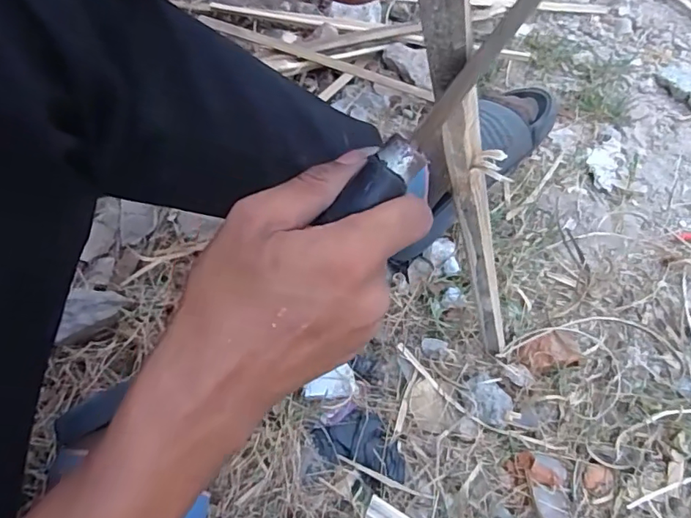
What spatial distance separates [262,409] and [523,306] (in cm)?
39.6

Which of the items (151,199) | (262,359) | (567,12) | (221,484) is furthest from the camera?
(567,12)

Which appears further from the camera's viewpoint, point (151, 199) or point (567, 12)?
point (567, 12)

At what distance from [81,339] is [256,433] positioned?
20.3 cm

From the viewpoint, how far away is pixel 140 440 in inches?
8.26

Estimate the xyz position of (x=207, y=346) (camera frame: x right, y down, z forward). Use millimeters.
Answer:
(-55, 35, 216)

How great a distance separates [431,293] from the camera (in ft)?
1.825

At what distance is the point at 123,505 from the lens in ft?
0.680

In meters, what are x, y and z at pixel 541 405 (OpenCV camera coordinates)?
(0.192, 0.143, 0.492)

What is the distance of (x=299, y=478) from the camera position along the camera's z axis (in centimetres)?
47.2

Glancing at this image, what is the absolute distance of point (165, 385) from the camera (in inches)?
8.50

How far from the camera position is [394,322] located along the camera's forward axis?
556 mm

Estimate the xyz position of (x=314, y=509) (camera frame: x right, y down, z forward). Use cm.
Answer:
(-2.5, 21.8, 45.8)

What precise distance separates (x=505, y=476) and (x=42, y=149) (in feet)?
1.409

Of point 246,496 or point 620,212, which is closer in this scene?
point 246,496

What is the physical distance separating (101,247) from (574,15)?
826 millimetres

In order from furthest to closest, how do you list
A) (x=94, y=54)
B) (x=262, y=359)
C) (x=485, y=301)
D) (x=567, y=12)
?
(x=567, y=12) > (x=485, y=301) > (x=94, y=54) > (x=262, y=359)

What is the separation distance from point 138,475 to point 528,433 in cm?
37.9

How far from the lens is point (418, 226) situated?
23.0 cm

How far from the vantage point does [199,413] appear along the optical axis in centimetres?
21.6

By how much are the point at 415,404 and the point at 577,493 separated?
0.166 m

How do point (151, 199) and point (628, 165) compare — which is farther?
point (628, 165)

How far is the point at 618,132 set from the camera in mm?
701
